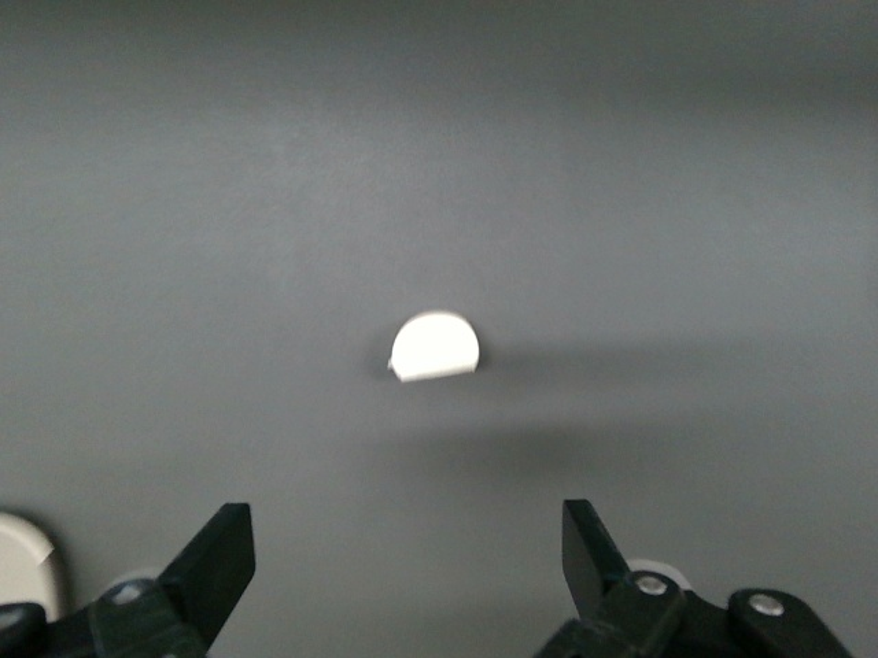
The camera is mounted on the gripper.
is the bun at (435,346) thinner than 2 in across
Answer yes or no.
no
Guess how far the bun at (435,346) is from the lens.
Depth: 38.2 cm.
